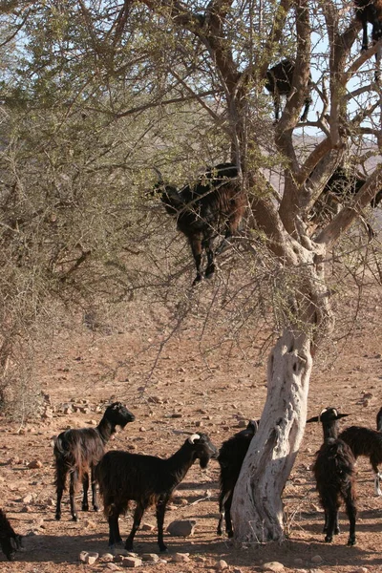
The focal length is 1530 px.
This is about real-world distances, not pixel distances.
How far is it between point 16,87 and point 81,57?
3.11m

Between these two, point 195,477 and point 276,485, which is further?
point 195,477

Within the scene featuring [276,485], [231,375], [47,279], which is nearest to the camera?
[276,485]

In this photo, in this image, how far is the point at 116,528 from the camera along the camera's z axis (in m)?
12.6

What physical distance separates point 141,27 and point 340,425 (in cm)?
1029

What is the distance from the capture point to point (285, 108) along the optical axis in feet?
44.9

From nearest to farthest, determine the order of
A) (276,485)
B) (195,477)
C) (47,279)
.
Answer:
(276,485)
(195,477)
(47,279)

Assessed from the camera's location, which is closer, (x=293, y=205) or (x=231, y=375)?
(x=293, y=205)

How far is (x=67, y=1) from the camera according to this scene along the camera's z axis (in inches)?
541

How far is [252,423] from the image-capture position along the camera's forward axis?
14.5 m

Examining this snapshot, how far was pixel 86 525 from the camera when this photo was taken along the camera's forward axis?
14258mm

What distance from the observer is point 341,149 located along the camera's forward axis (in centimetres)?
1339

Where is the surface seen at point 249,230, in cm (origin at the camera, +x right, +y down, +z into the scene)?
(47, -44, 1216)

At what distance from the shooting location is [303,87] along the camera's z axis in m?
13.4

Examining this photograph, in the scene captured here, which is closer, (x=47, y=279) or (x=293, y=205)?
(x=293, y=205)

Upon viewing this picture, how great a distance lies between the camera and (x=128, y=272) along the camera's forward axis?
2100 cm

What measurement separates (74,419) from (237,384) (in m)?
5.49

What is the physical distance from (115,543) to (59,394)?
1430 centimetres

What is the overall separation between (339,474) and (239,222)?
7.34ft

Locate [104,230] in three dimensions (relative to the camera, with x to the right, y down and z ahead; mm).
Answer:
(-1053, -681, 18672)

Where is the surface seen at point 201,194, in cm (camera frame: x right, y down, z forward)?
(8, -74, 1230)

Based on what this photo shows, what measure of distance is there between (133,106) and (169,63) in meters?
6.28

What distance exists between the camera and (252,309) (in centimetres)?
1097
